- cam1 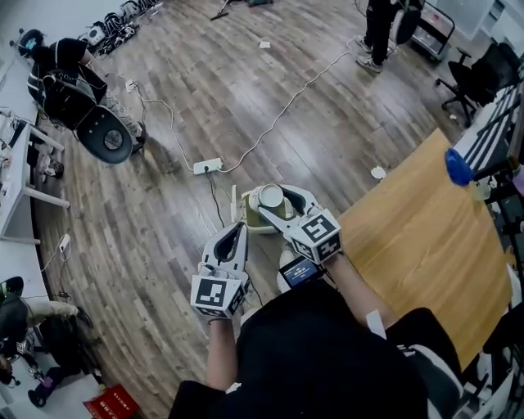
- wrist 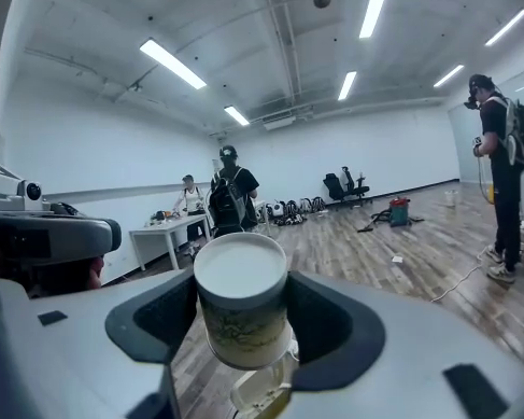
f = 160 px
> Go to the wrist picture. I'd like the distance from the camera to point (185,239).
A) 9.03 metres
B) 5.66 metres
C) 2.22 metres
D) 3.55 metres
D) 3.55 metres
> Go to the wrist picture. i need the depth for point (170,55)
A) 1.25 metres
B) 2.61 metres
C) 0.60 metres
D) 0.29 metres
A) 1.25 metres
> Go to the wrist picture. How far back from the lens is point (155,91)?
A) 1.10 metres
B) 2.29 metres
B) 2.29 metres
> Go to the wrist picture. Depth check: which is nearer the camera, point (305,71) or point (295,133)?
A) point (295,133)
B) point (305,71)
B) point (305,71)
